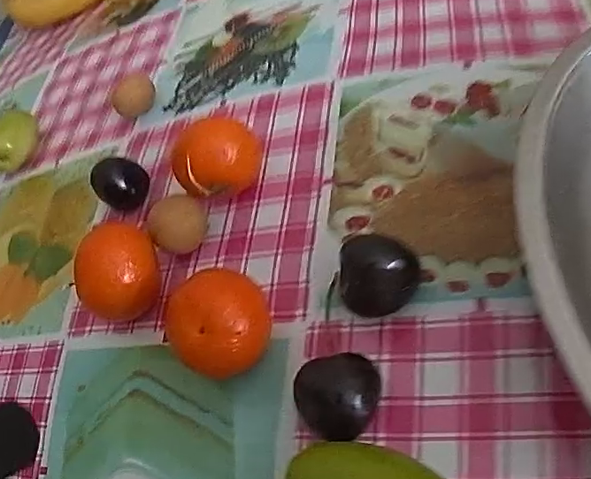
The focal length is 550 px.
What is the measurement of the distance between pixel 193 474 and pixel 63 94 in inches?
12.04

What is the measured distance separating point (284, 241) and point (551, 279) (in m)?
0.11

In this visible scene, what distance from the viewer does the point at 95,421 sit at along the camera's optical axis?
0.20 meters

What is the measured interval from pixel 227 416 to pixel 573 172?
143 millimetres

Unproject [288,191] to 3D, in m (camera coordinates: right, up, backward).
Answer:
(-0.003, 0.020, -0.225)

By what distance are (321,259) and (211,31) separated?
19.8cm

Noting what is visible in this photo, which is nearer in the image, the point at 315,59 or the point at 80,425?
the point at 80,425

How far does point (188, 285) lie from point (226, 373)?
0.106ft

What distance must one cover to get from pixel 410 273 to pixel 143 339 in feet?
0.37

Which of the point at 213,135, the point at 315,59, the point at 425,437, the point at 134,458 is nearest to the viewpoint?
the point at 425,437

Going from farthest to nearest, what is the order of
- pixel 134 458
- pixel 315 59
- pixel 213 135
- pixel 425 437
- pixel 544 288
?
pixel 315 59 > pixel 213 135 > pixel 134 458 > pixel 425 437 > pixel 544 288

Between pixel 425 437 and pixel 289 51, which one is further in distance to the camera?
pixel 289 51

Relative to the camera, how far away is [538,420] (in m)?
0.14

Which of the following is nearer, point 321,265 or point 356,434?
point 356,434

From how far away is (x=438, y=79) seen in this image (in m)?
0.23

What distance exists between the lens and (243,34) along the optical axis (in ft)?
1.01

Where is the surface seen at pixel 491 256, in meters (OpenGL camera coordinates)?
(0.065, -0.004, -0.174)

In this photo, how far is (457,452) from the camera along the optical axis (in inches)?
5.67

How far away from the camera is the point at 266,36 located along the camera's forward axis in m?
0.30

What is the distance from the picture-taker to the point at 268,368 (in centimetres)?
18.4

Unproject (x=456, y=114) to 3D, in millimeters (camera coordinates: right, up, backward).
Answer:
(63, 53, -213)

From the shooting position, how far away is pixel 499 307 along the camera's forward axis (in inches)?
6.42

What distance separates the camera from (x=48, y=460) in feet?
0.66
